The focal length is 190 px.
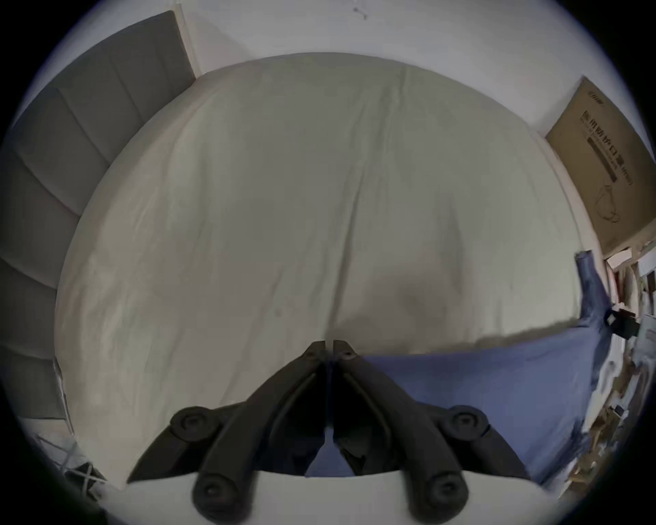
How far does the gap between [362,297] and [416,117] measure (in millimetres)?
268

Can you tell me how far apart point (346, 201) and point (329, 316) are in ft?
0.299

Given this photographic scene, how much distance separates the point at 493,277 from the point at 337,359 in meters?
0.156

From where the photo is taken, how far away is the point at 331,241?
0.141 meters

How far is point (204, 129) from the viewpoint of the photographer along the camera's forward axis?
0.201 meters

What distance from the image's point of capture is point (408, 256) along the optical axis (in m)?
0.139

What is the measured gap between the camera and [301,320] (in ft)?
0.404

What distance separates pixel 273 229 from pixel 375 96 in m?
0.280

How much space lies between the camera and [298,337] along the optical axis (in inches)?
4.71

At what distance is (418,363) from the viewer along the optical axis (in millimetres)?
117

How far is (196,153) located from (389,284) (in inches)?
10.31

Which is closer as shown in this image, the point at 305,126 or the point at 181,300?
the point at 181,300

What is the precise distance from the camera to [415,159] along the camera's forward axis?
17.5 centimetres

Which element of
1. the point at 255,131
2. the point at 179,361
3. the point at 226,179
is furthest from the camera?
the point at 255,131

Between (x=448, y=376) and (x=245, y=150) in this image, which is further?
(x=245, y=150)

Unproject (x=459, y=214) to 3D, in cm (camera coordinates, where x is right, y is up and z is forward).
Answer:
(12.3, 4.6, 15.3)

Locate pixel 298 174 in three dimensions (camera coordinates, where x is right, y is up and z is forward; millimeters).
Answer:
(-27, 80, 163)

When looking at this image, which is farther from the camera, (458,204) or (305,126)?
(305,126)

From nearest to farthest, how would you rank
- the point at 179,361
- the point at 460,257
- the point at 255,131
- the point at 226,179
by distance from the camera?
the point at 179,361
the point at 460,257
the point at 226,179
the point at 255,131

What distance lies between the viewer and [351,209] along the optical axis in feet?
0.495

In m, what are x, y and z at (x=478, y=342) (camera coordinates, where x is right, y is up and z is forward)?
(0.120, -0.063, 0.117)

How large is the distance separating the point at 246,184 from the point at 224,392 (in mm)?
172

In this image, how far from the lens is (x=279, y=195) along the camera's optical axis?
155mm
